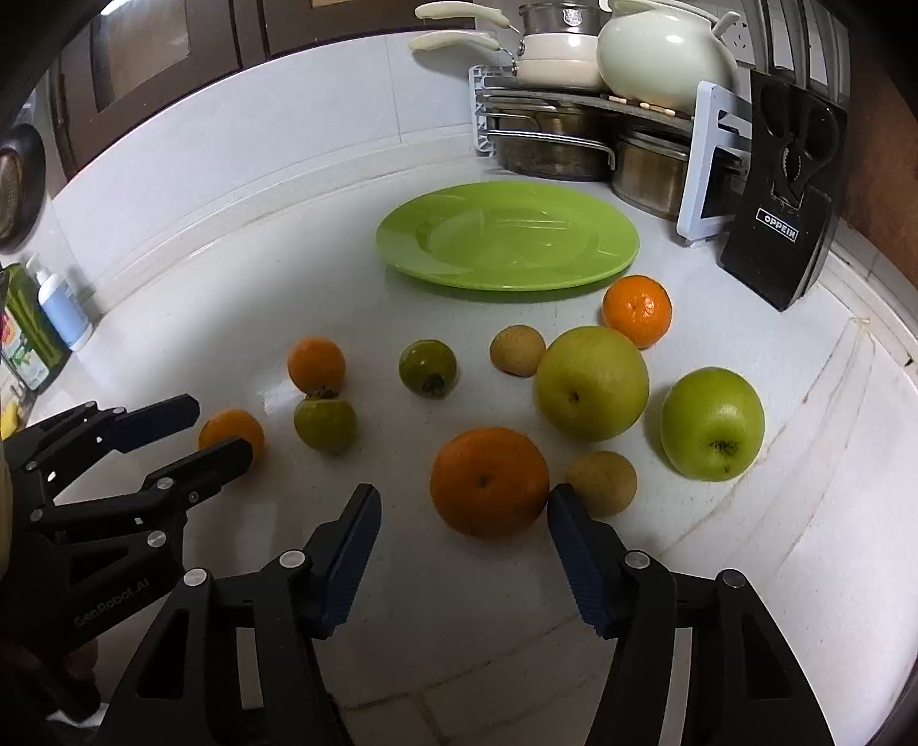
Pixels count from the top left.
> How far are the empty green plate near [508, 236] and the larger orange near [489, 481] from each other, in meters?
~0.236 m
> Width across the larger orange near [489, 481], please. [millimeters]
The larger orange near [489, 481]: about 40 mm.
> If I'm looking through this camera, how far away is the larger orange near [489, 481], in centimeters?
Around 11.1 cm.
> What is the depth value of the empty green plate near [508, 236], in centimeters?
Depth: 27.9 cm.
